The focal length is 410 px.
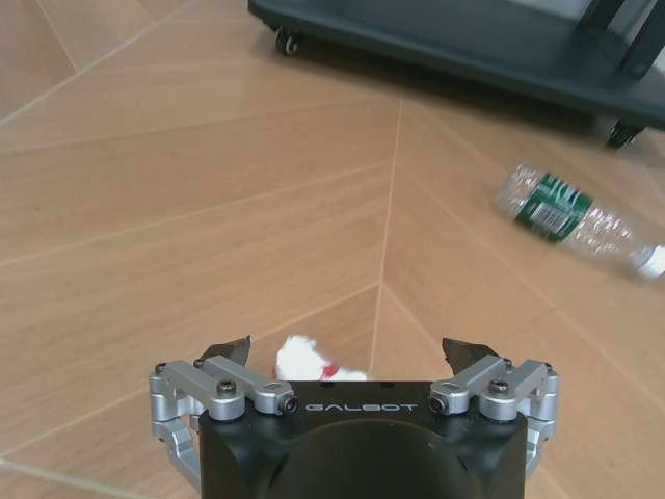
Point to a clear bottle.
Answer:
[566,208]

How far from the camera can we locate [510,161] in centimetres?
55.2

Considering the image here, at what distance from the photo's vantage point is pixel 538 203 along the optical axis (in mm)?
425

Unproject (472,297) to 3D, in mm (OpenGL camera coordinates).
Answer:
(133, -42, -367)

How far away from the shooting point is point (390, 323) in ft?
1.080

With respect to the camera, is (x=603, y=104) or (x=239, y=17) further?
(x=239, y=17)

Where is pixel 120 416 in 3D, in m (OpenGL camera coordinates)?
(-0.124, -0.100, -0.244)

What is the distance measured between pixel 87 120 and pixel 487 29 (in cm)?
61.5

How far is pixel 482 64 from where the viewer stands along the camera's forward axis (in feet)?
1.821

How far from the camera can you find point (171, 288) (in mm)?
310

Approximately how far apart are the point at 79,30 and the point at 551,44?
73.2 cm

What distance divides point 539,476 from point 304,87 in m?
0.519

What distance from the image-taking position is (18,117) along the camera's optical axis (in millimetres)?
406

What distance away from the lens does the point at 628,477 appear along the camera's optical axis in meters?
0.283

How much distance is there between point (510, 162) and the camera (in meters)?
0.550

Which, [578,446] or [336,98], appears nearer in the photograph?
[578,446]

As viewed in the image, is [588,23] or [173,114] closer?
[173,114]

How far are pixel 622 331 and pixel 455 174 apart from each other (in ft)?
0.795
